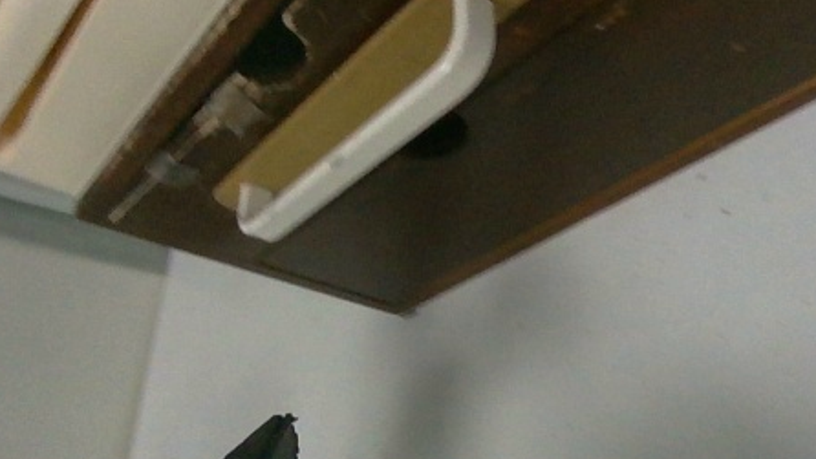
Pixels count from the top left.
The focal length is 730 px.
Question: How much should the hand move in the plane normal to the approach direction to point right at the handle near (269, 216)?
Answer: left by 111 mm / down by 74 mm

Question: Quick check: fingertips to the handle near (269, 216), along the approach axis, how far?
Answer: around 208 mm

